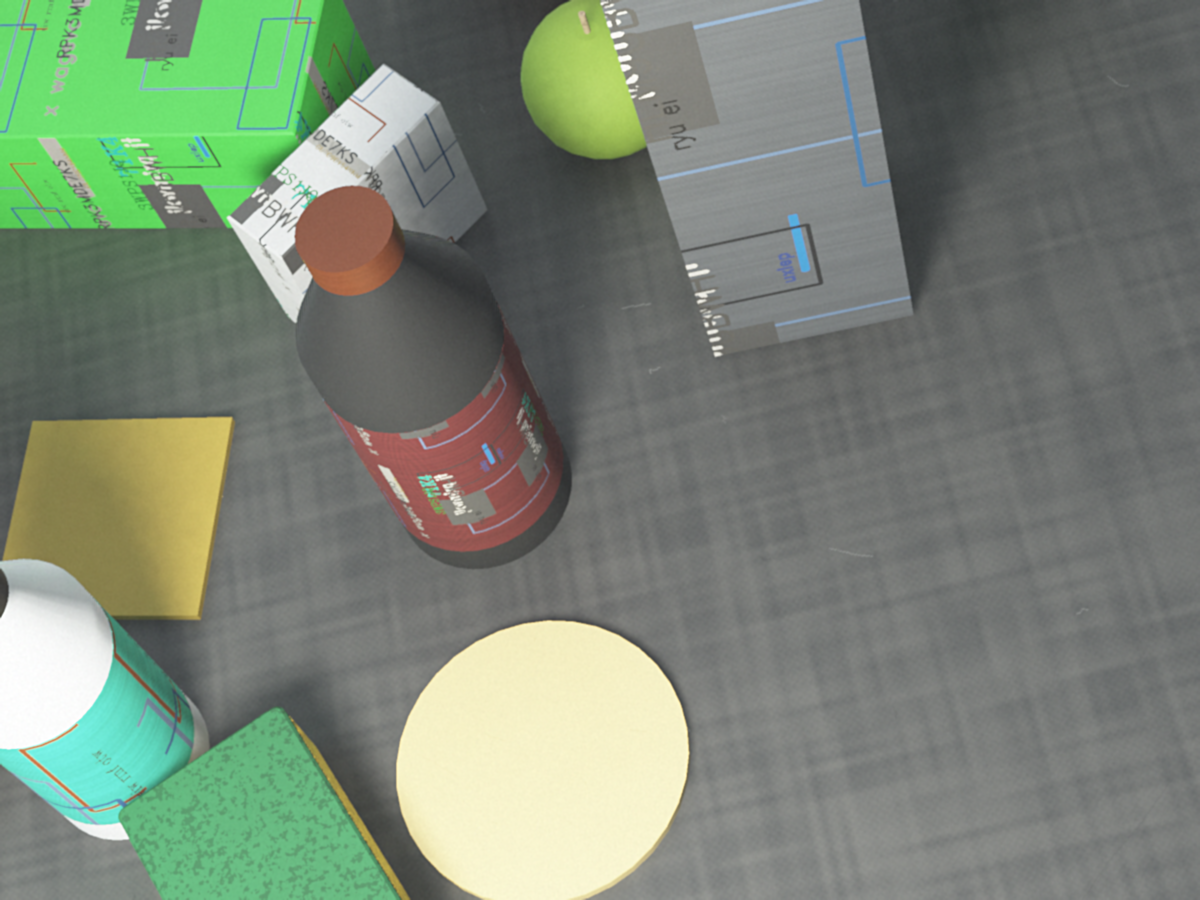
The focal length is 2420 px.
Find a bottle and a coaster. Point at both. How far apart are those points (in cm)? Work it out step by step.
Bottle: at (427, 383), depth ≈ 73.1 cm
Coaster: at (543, 763), depth ≈ 79.4 cm
Offset across the image ≈ 12.8 cm
Depth offset = 79.4 - 73.1 = 6.3 cm
Total distance = sqrt(offset across the image^2 + depth offset^2) = sqrt(12.8^2 + 6.3^2) = 14.3 cm
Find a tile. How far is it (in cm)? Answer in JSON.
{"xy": [125, 509], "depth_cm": 87.3}
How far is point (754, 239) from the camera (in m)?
0.79
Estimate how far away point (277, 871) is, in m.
0.76
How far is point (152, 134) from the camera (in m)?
0.87
